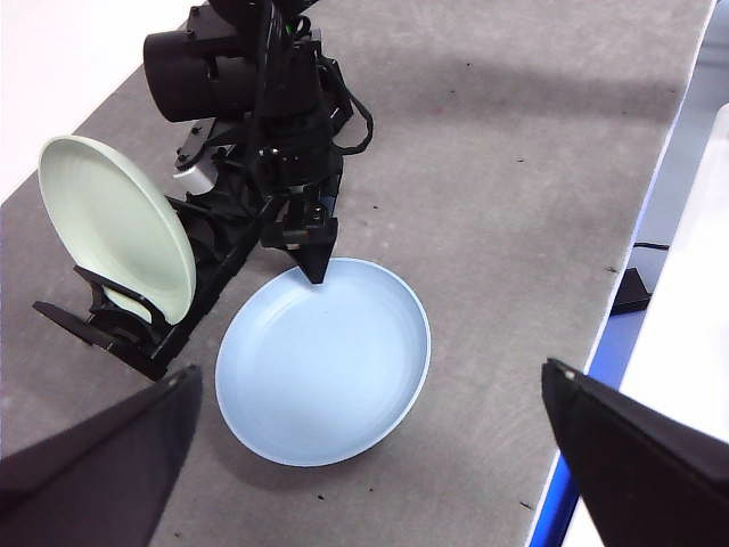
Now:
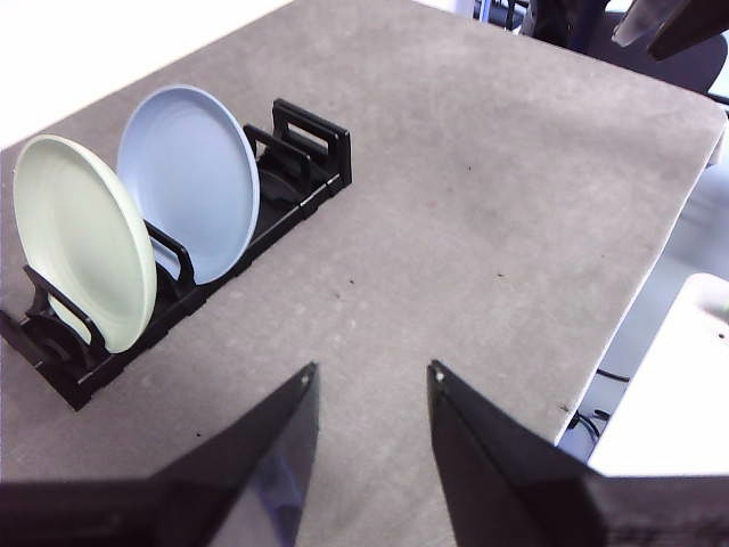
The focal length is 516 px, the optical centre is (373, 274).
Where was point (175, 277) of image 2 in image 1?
[212, 243]
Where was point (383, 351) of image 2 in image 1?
[420, 262]
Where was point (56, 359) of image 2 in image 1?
[127, 343]
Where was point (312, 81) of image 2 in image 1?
hidden
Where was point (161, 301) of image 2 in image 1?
[204, 268]
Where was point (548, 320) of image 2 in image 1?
[579, 191]
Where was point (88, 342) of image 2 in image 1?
[149, 321]
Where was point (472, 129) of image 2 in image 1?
[462, 24]
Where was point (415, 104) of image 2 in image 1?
[398, 17]
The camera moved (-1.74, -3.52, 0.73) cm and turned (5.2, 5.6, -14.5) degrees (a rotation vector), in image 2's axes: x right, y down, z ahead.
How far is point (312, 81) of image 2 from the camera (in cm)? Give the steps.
Same point in image 1: hidden, so can't triangulate
Estimated depth ≈ 82.7 cm
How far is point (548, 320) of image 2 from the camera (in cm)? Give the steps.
Same point in image 1: (579, 191)
Lens distortion: small
Corrected for the turn = (579, 191) rotated by (-5.2, -5.6, 14.5) degrees = (530, 286)
Disparity in y = 286 - 320 = -34 px
Pixels from centre = 286 - 274 = 12 px
Depth = (focal length × move down - pixels from centre × move ahead) / disparity = (516 × (-3.52) - 12 × 0.73) / (-34) = (-1816.32 - 8.76) / (-34) = -1825.08 / (-34) = 53.7 cm
